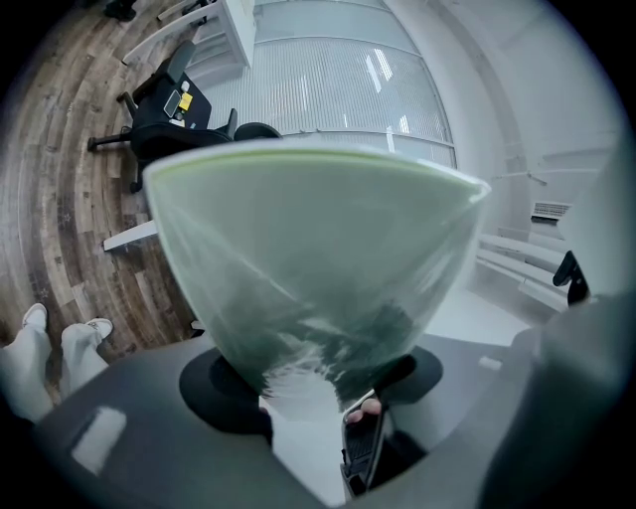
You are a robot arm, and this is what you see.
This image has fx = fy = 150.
The surface at (293, 113) lies at roughly 777mm from the camera.
Going straight from the surface at (390, 129) to the surface at (418, 154) covers 290mm.
The surface at (361, 142) appears at a camera distance of 856mm.
The surface at (385, 118) is at a depth of 808mm.
From the lens, the surface at (418, 154) is about 884mm away.
The scene depth at the surface at (390, 129) is 828mm.
The surface at (412, 147) lies at roughly 870mm from the camera.
The depth of the surface at (349, 127) is 819mm.
